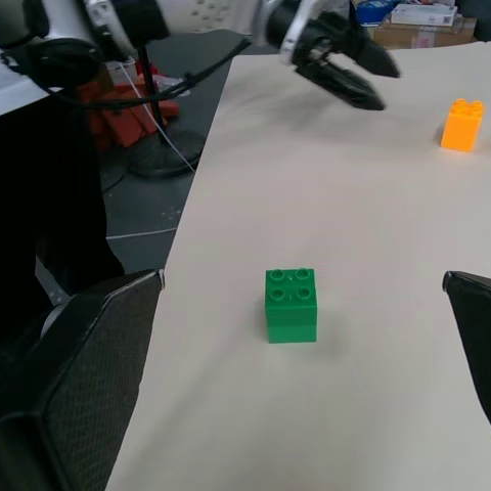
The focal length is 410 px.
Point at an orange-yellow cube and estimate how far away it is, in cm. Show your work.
Pixel: (462, 125)
Opposite edges: (456, 150), (468, 102)
Apparent size = √((468 − 456)² + (150 − 102)²) = 49 px
Actual size ≈ 4.8 cm
Distance from the camera = focal length × actual size ÷ apparent size = 410 × 4.8 ÷ 49 = 40.2 cm
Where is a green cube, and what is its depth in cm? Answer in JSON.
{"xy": [292, 304], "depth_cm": 23.0}
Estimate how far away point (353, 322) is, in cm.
26.4
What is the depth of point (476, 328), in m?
0.087
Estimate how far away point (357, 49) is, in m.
0.391
